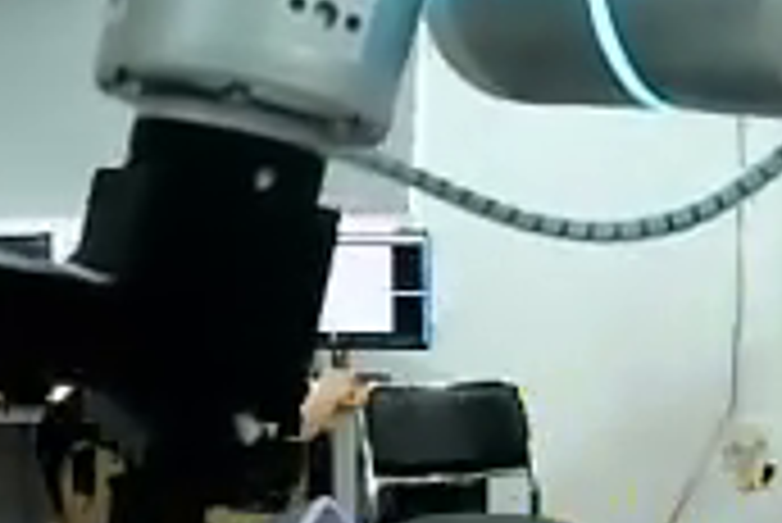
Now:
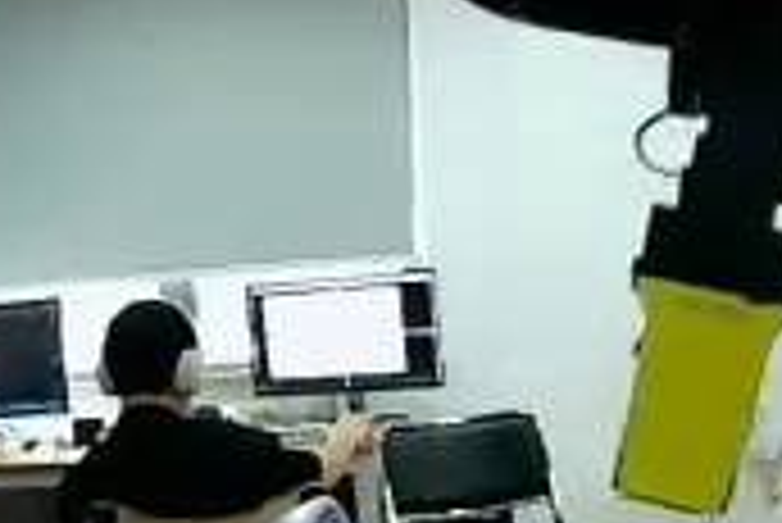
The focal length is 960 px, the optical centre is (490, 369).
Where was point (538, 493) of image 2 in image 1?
[517, 464]
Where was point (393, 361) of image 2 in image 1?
[380, 320]
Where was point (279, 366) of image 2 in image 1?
hidden
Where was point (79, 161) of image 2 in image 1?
[81, 98]
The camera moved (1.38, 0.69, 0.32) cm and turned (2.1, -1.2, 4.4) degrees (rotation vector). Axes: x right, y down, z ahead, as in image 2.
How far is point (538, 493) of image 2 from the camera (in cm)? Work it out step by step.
Same point in image 1: (517, 464)
Lens distortion: small
With the camera's turn undone = (517, 464) rotated by (-2.1, 1.2, -4.4) degrees = (546, 497)
Disparity in x = 546 - 538 = 8 px, too small to triangulate
Estimated depth ~ 175.4 cm
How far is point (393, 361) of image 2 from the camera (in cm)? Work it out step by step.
Same point in image 1: (380, 320)
Lens distortion: small
With the camera's turn undone = (380, 320) rotated by (-2.1, 1.2, -4.4) degrees = (398, 363)
Disparity in x = 398 - 393 = 5 px, too small to triangulate
Estimated depth ~ 264.3 cm
